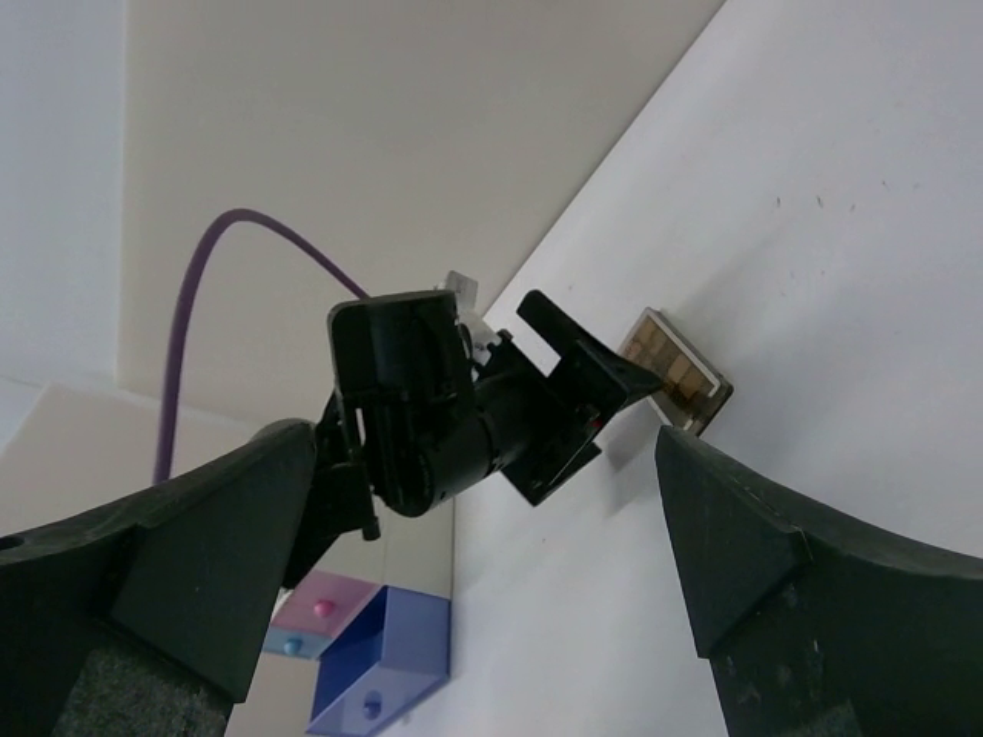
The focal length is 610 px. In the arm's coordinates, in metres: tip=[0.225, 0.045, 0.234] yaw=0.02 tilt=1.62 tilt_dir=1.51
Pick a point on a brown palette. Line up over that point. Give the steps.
Brown palette: pixel (679, 380)
Spot straight below the gripper: right of the image
Error right in the image ≈ -0.108 m
Error up in the image ≈ 0.211 m
Image right, in the arm's axes = (cos(yaw), sin(yaw)) = (cos(0.02), sin(0.02)) = (1.000, 0.020)
Image up, in the arm's axes = (-sin(yaw), cos(yaw)) = (-0.020, 1.000)
Move = error right * image right + error up * image up = -0.108 * (1.000, 0.020) + 0.211 * (-0.020, 1.000) = (-0.112, 0.209) m
New position = tip + move = (0.225, 0.045) + (-0.112, 0.209) = (0.113, 0.254) m
Length of the move = sqrt((-0.112)^2 + 0.209^2) = 0.237 m
Lined up before moving (within 0.02 m)? 0.237 >= 0.02, so no
